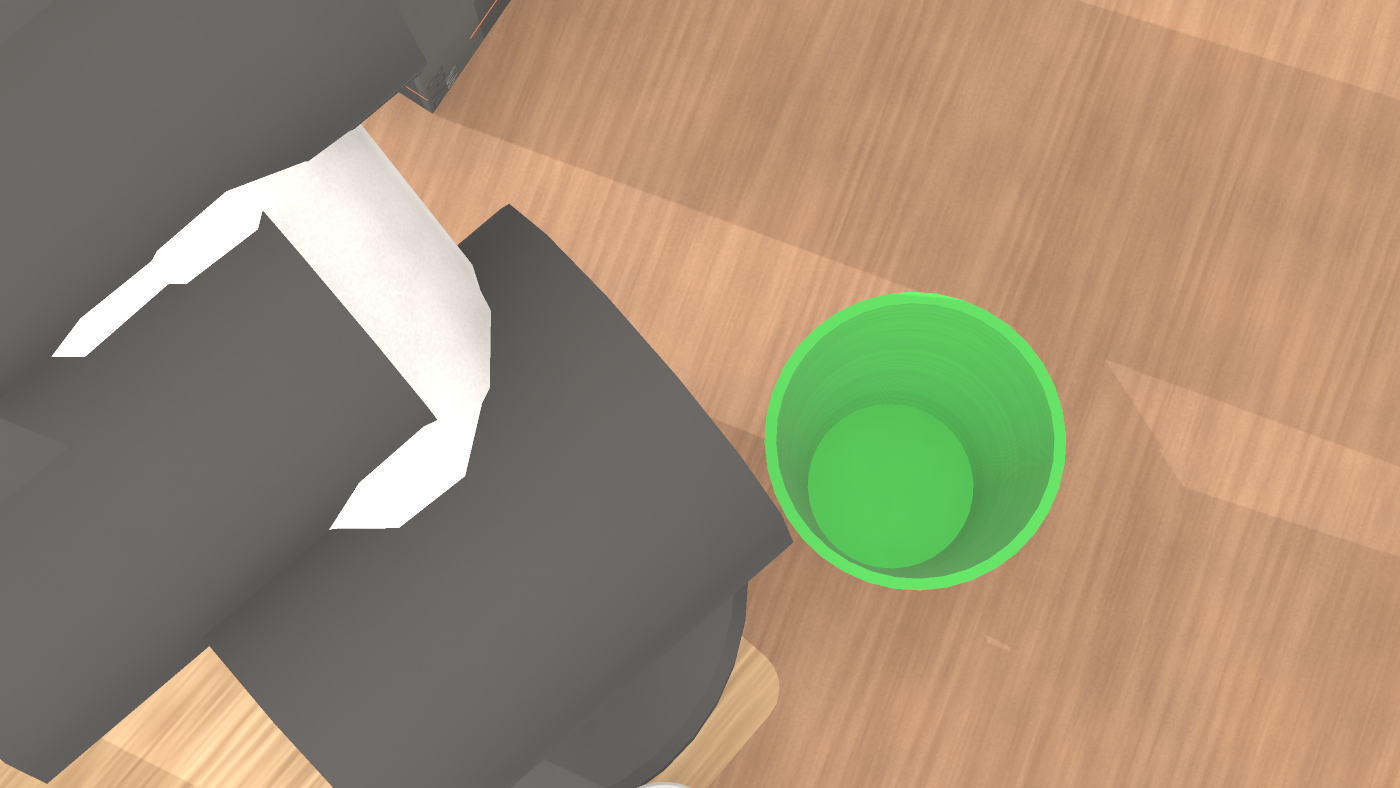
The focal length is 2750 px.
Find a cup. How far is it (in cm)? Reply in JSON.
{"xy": [915, 441], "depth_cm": 80.7}
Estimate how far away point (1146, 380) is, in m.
0.81
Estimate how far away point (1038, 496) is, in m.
0.71
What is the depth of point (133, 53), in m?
0.52
